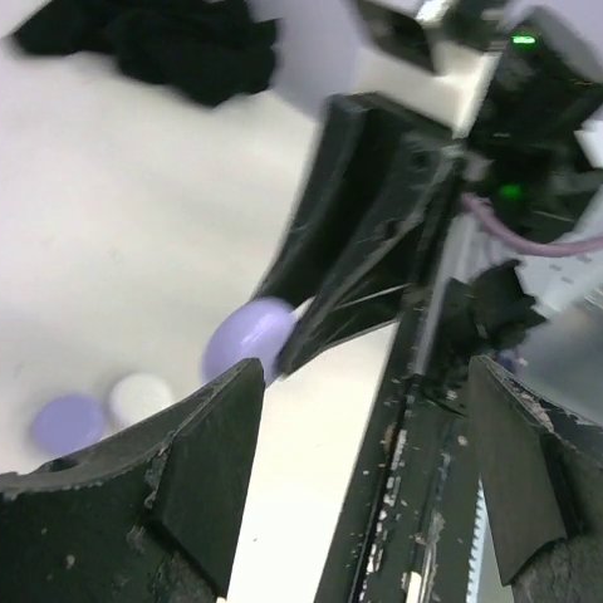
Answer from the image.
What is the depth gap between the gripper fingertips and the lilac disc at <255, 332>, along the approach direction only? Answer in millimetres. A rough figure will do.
around 43 millimeters
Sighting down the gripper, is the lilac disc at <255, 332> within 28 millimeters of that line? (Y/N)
N
